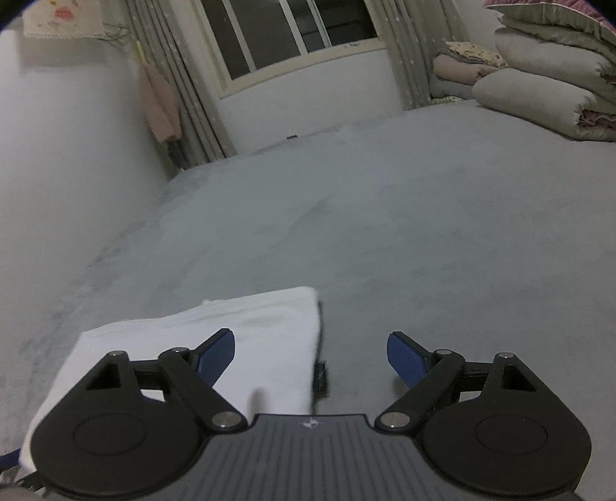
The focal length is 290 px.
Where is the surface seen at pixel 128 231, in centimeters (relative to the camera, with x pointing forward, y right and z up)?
(80.9, -60.2, 11.9)

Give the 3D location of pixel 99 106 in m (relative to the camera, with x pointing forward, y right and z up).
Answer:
(1.394, -1.517, 1.152)

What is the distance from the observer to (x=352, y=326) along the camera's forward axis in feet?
0.734

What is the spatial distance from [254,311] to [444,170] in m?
0.378

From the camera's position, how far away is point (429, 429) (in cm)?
5.2

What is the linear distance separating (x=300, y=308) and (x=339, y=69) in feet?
7.395

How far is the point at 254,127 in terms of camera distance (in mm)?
2118

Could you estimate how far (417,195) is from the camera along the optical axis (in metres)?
0.374

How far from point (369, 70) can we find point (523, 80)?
162.7cm

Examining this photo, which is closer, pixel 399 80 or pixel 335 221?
pixel 335 221

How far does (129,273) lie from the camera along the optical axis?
1.634 feet

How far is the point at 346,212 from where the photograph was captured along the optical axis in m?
0.398

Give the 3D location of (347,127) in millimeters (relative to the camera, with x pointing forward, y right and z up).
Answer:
(1029, 142, 548)

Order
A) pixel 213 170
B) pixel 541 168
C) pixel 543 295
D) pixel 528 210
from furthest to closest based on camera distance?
1. pixel 213 170
2. pixel 541 168
3. pixel 528 210
4. pixel 543 295

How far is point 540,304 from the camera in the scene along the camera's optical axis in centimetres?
16.9

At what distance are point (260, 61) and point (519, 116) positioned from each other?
2113 mm

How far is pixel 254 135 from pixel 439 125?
5.951 feet

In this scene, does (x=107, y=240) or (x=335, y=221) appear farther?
(x=107, y=240)

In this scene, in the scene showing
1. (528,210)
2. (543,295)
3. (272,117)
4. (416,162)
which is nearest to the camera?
(543,295)

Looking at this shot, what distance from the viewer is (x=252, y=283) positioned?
1.063ft

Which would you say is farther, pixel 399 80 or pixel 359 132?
pixel 399 80

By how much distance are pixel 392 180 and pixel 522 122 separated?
1.782 ft

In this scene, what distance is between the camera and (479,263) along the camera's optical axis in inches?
9.04
